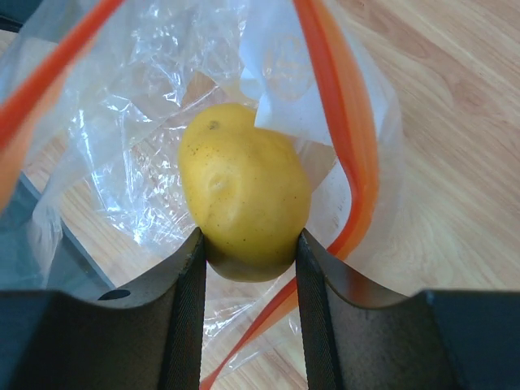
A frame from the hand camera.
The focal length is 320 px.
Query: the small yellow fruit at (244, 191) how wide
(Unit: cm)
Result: Probably around 5.1 centimeters.
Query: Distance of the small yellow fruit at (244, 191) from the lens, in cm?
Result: Approximately 12.0 centimeters.
